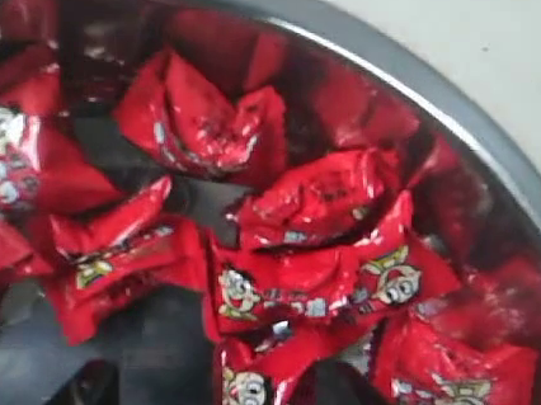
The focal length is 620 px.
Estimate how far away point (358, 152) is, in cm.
14.0
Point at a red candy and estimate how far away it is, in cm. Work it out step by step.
Position in the image: (173, 113)
Opposite edges: (127, 94), (285, 152)
Size in pixels = √((285 - 127)² + (152 - 94)²) = 168 px
Real size ≈ 3.7 cm
Distance from the camera = focal length · real size / size in pixels = 620 · 3.7 / 168 = 13.7 cm
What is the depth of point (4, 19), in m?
0.12
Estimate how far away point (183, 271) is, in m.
0.14
